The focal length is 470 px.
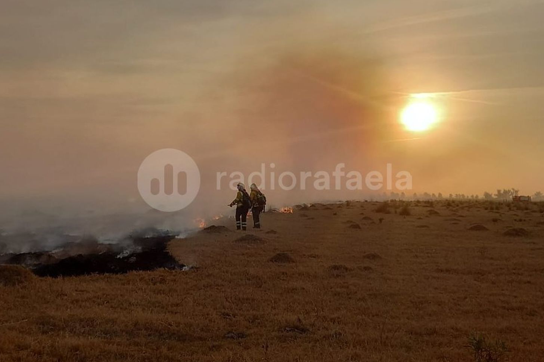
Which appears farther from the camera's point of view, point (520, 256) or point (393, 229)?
point (393, 229)

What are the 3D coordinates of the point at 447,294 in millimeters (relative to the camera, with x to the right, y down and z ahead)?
(5859, 3796, 15594)

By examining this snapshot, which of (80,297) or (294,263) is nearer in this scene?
(80,297)

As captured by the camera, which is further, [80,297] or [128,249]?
[128,249]

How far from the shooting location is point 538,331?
1192cm

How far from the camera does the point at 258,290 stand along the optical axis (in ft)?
51.6

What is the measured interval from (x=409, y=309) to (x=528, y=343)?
349 centimetres

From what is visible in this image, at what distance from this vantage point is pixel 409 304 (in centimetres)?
1440

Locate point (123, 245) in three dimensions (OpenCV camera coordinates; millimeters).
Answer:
(-8825, 3874, 27976)

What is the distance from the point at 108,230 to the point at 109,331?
89.2 ft

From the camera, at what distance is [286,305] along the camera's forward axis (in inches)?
554

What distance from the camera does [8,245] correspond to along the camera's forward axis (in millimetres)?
28231

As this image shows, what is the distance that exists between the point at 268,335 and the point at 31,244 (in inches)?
909

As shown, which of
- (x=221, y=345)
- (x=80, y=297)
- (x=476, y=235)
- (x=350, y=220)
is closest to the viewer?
(x=221, y=345)

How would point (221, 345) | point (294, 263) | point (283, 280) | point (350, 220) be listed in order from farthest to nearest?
1. point (350, 220)
2. point (294, 263)
3. point (283, 280)
4. point (221, 345)

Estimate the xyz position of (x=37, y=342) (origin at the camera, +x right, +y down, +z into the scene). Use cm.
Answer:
(-498, 344, 1002)

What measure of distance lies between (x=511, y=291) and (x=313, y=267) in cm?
744

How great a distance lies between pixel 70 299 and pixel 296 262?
10.1 m

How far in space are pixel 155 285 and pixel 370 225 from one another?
25.0m

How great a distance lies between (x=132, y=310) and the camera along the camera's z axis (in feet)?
43.0

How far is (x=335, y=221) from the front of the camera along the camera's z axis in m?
42.7

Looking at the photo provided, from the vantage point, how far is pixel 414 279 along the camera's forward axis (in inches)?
704

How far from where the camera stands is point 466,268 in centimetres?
1992
